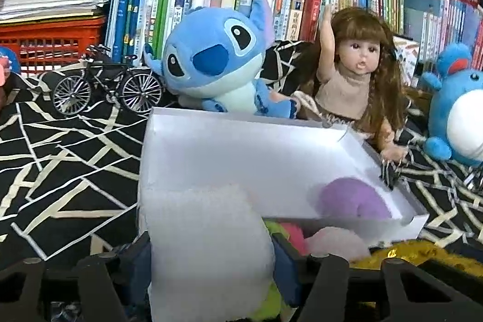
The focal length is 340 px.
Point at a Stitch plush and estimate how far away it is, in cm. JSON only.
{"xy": [218, 56], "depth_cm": 42.5}
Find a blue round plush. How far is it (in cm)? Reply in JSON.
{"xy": [479, 116], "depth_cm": 46.9}
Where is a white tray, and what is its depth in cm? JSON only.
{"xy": [254, 152], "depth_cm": 44.2}
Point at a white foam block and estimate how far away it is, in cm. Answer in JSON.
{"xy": [206, 253], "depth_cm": 13.4}
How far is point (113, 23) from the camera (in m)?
0.499
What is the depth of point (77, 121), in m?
0.465
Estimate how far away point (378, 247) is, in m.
0.312
